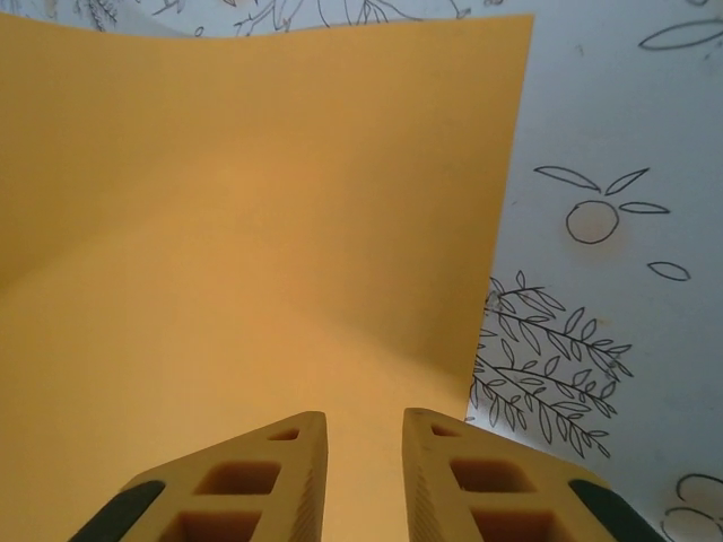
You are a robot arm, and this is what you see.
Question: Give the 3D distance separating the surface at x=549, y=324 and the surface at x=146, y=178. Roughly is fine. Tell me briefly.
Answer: Best guess: 14 centimetres.

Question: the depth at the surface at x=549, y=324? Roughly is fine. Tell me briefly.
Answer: About 9 centimetres.

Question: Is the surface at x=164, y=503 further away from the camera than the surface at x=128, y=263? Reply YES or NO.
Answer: NO.

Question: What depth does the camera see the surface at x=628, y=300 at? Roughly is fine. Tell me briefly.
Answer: 8 centimetres or so.

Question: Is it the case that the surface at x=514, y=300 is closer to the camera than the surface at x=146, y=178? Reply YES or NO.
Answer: YES.

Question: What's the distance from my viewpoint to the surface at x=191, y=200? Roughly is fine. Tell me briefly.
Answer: Somewhere near 15 centimetres.

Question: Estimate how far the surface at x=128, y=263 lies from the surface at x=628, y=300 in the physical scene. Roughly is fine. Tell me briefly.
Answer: About 17 centimetres.

